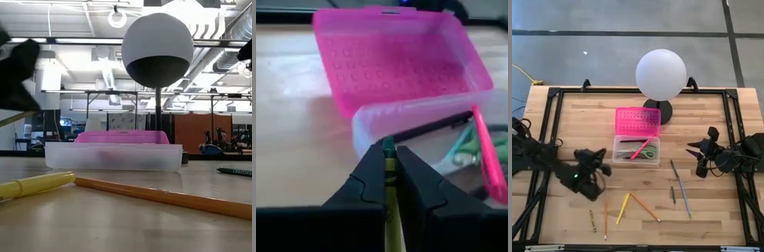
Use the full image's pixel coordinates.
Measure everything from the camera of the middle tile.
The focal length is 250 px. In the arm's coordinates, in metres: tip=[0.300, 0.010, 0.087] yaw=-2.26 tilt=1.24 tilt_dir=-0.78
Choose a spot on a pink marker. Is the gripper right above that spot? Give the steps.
Pink marker: pixel (490, 160)
Going straight down, the gripper lands at: (348, 249)
Gap right in the image: about 0.113 m
Gap up in the image: about 0.071 m
Image right, in the arm's axes = (cos(yaw), sin(yaw)) = (cos(-2.26), sin(-2.26)) = (-0.636, -0.772)
Image up, in the arm's axes = (-sin(yaw), cos(yaw)) = (0.772, -0.636)
Move = gap right * image right + gap up * image up = 0.113 * (-0.636, -0.772) + 0.071 * (0.772, -0.636) = (-0.017, -0.132) m
Goal = tip + move = (0.300, 0.010) + (-0.017, -0.132) = (0.283, -0.122) m
Length of the move = sqrt((-0.017)^2 + (-0.132)^2) = 0.133 m
Lined up (within 0.02 m)? 0.133 >= 0.02, so no
